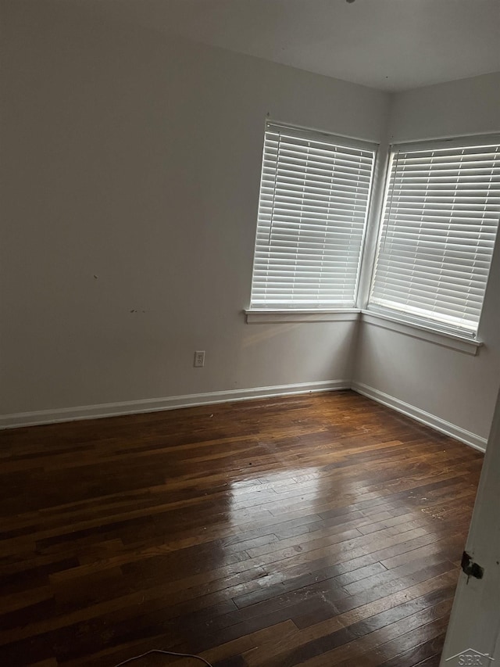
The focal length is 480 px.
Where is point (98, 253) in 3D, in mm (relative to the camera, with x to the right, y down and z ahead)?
(-979, -516, 3086)

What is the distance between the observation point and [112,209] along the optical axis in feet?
10.1

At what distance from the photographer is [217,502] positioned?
2484 mm

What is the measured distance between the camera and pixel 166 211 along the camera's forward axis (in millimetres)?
3229

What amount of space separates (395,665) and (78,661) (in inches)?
42.0

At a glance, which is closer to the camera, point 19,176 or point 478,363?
point 19,176

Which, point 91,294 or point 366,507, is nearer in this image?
point 366,507

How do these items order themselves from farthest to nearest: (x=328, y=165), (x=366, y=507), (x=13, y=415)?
(x=328, y=165), (x=13, y=415), (x=366, y=507)

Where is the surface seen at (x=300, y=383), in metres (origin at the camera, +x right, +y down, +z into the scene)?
(0.44, 0.43, 4.14)

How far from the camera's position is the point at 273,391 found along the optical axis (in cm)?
401

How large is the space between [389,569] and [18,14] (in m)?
3.39

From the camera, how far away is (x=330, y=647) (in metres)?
1.69

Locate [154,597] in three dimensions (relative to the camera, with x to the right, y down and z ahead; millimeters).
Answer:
(-369, 1017, 1835)

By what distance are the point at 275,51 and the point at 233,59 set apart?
0.29m

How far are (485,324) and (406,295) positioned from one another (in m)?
0.74

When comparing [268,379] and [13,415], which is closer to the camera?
[13,415]

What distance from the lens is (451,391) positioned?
353cm

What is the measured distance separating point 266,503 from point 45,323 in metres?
1.76

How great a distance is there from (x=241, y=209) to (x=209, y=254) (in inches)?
16.4

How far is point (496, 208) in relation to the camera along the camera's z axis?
3186 mm

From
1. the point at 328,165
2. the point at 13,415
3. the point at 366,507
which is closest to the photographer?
the point at 366,507

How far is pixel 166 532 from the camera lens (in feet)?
7.26

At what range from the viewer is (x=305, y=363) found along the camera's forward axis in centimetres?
410
